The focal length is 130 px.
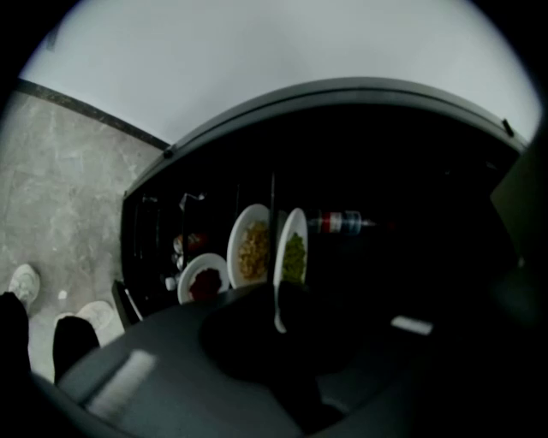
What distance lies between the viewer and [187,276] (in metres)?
0.22

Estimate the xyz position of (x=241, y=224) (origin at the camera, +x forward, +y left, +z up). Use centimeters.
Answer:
(16.1, 4.4, -0.7)

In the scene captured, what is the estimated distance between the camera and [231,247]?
5.79 inches

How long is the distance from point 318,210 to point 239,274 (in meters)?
0.22

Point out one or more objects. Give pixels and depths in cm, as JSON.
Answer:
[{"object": "bottle", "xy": [343, 223], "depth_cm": 27.1}]

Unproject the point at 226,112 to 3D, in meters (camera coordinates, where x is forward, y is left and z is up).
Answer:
(0.094, 0.046, 0.098)

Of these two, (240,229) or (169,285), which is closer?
(240,229)

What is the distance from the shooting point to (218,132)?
0.10 metres

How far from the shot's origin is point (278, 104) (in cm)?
7.4

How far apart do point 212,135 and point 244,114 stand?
3.5 centimetres

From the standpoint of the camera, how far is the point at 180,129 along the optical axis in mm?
387

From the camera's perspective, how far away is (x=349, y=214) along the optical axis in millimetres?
272

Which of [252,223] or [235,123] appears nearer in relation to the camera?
[235,123]

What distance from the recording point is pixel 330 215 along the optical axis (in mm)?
282

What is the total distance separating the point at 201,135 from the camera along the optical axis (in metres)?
0.10

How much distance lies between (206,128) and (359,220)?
0.32 meters

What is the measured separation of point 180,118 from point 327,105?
1.828ft

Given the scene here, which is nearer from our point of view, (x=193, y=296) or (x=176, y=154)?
(x=176, y=154)
